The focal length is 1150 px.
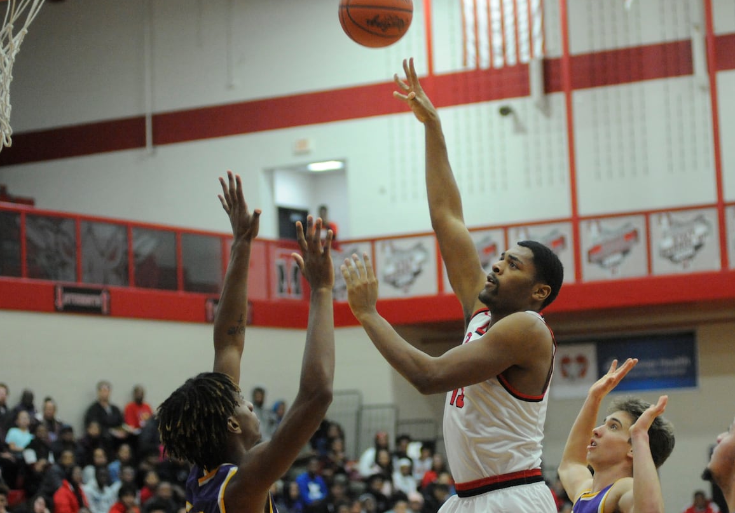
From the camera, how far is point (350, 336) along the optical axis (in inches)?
797

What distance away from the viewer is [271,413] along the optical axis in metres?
18.4

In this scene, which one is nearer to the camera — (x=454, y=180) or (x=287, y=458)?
(x=287, y=458)

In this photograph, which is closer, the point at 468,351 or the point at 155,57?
the point at 468,351

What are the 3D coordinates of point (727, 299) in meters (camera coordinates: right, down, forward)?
(5.61, 0.67, 17.81)

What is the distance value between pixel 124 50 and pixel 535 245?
20.9 metres

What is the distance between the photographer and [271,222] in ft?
76.4

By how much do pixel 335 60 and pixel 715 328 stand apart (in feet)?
29.3

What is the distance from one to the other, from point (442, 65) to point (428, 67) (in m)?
1.27

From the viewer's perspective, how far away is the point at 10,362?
51.6 feet

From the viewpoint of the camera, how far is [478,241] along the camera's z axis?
1859 cm

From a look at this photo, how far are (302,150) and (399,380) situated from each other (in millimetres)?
5359

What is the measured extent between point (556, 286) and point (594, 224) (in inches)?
536

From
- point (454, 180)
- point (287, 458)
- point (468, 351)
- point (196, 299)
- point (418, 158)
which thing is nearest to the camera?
point (287, 458)

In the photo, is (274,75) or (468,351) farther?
(274,75)

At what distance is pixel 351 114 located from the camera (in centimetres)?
2247

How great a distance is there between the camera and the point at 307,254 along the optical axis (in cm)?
365

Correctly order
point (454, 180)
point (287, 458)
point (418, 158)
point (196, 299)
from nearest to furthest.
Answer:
point (287, 458) < point (454, 180) < point (196, 299) < point (418, 158)

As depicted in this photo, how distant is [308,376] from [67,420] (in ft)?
44.4

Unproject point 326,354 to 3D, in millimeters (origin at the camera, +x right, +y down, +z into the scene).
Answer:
(-126, 301, 3530)

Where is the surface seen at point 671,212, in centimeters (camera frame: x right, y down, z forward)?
(459, -67, 1725)

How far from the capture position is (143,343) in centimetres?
1769

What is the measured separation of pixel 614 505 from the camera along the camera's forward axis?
4.24 metres
